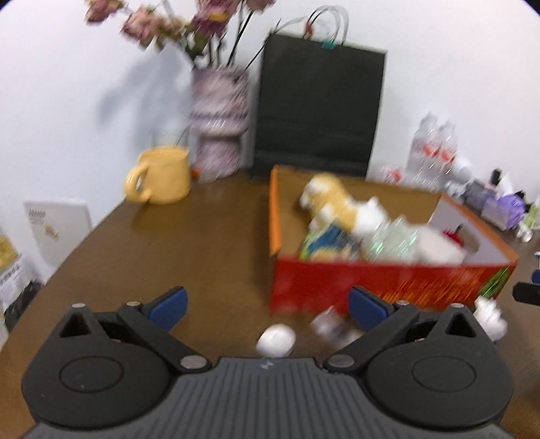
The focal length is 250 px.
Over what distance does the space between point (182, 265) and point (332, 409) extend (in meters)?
0.263

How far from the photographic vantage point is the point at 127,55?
480 millimetres

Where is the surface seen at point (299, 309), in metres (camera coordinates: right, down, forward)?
(0.028, 0.077, 0.226)

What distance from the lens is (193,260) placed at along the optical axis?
28.9cm

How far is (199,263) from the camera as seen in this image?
11.28 inches

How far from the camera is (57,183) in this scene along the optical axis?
650 millimetres

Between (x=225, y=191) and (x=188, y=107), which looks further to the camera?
(x=188, y=107)

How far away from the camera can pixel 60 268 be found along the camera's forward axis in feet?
0.779

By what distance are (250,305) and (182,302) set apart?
119 millimetres

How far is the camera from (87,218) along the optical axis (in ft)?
2.352

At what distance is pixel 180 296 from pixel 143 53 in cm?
66.7

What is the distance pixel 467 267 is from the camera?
0.199 metres

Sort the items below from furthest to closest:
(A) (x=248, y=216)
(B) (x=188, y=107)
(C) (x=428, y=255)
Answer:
(B) (x=188, y=107) → (A) (x=248, y=216) → (C) (x=428, y=255)

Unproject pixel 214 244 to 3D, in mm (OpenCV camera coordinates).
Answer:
(-70, 22, 322)

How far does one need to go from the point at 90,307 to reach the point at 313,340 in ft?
0.731

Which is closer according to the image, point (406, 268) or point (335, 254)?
point (406, 268)

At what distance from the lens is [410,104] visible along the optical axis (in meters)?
0.541

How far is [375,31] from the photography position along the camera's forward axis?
449 millimetres

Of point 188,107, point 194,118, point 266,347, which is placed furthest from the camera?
point 188,107

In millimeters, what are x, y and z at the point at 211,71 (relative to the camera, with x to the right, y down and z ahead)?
(-111, -302, 414)

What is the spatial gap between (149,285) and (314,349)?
178 millimetres

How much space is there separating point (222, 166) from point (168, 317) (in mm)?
458
